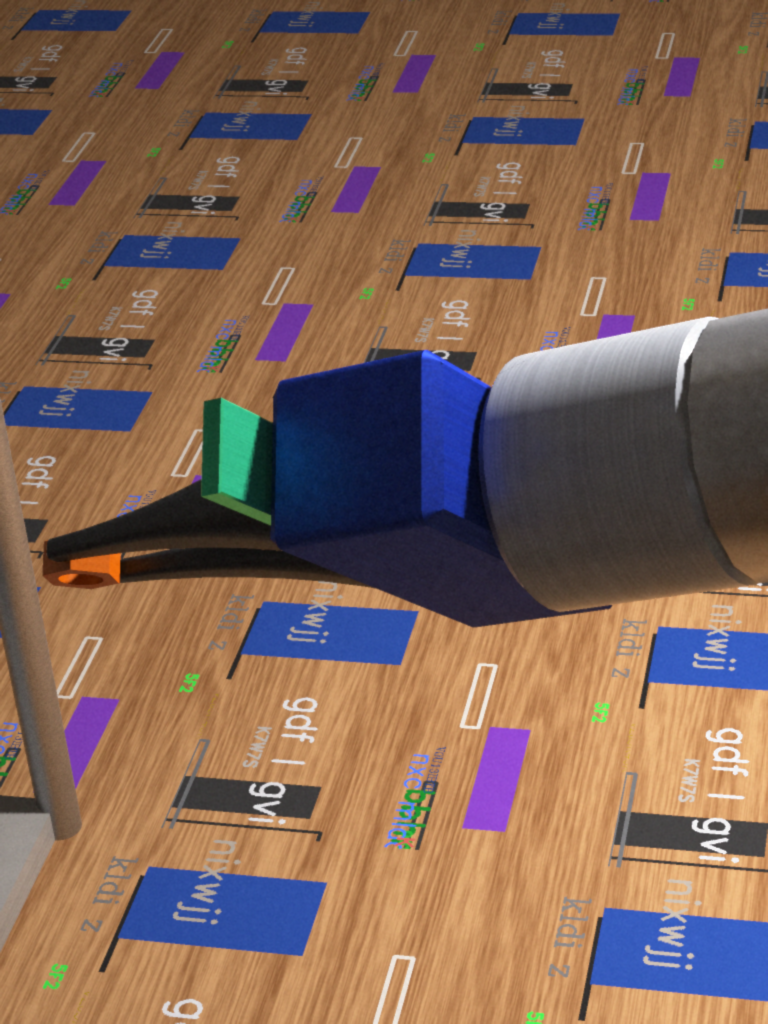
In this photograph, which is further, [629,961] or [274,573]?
[629,961]

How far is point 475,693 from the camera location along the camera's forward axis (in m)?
1.064

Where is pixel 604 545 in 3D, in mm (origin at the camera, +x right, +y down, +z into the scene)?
(51, 8, 539)

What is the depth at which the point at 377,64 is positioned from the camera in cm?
170.3

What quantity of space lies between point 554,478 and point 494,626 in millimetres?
571

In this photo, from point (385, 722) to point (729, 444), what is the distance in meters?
0.551

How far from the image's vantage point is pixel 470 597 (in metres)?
0.599

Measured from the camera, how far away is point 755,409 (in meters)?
0.514

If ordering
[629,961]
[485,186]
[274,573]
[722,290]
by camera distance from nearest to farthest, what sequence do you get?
[274,573] → [629,961] → [722,290] → [485,186]

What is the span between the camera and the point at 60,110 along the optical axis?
1.675 metres

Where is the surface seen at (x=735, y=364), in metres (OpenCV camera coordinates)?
(0.079, -0.033, 0.522)

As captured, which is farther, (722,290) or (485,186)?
(485,186)

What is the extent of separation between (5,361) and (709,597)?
1.555ft

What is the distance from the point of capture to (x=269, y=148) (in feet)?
5.222

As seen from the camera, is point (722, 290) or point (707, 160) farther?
point (707, 160)

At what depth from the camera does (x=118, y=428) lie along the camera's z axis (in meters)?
1.289

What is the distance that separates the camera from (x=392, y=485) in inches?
21.24

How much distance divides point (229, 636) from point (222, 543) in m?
0.519

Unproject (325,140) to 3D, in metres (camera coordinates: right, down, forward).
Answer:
(-0.040, -0.257, 1.596)

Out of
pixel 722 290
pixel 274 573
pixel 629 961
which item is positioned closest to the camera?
pixel 274 573

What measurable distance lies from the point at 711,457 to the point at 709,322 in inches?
1.51

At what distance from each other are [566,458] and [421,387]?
38 millimetres

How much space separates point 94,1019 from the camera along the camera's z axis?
0.908m
